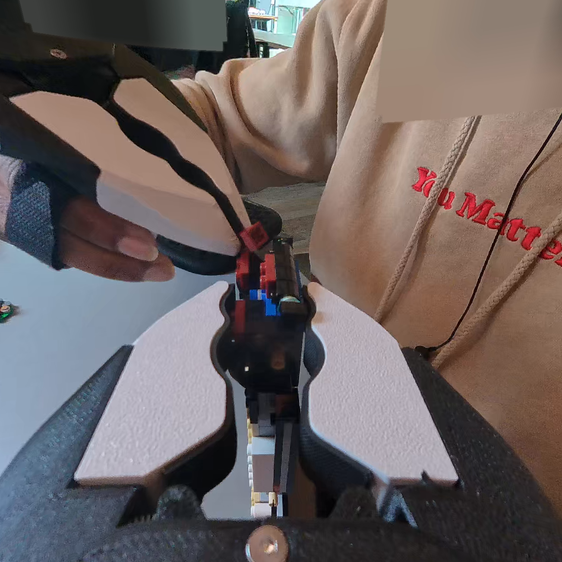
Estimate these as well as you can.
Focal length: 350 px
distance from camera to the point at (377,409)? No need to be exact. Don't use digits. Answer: Eight centimetres
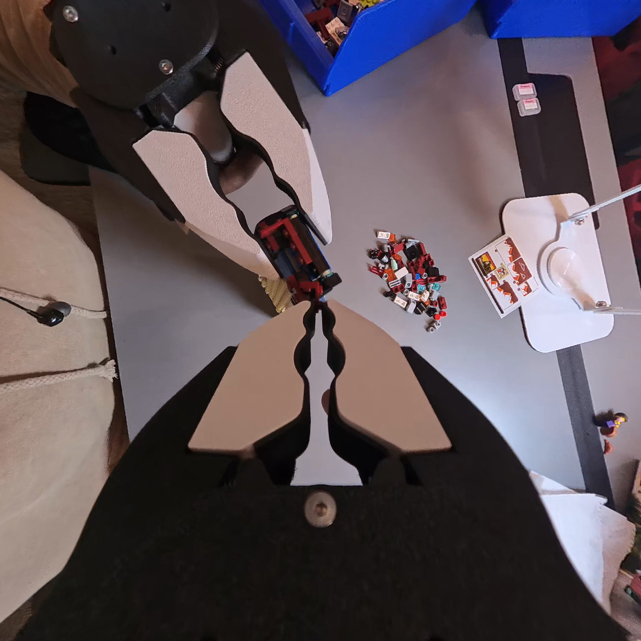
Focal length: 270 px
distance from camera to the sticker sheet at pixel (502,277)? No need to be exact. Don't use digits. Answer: Thirty-eight centimetres
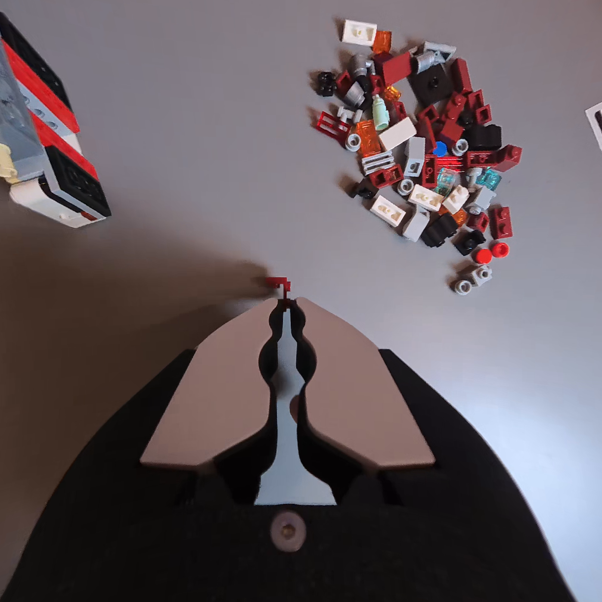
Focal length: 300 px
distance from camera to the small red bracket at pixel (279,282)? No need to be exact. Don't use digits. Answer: Fifteen centimetres
